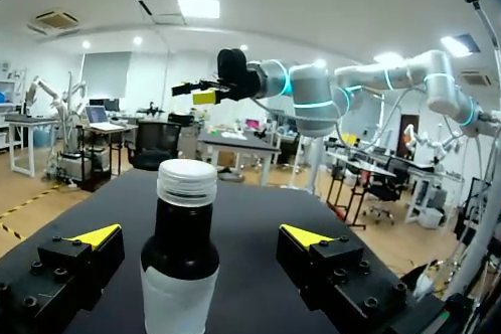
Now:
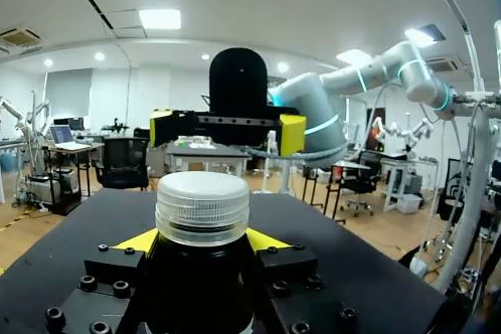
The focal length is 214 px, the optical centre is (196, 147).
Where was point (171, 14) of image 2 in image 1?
[210, 4]
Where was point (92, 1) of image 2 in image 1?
out of view
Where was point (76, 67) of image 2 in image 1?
[114, 50]
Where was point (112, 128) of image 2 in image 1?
[147, 111]
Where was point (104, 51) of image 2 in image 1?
[142, 36]
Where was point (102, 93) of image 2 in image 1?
[139, 76]
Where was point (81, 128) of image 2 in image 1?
[117, 109]
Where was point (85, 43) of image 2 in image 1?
[123, 28]
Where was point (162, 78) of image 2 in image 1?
[200, 66]
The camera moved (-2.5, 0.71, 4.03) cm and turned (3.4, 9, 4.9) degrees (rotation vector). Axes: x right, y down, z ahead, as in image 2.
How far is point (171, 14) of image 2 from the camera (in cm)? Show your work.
In image 1: (210, 4)
Lens distortion: too large to triangulate
Depth ≈ 221.3 cm
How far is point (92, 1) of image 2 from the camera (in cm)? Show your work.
In image 1: out of view, so can't triangulate
Depth ≈ 176.5 cm
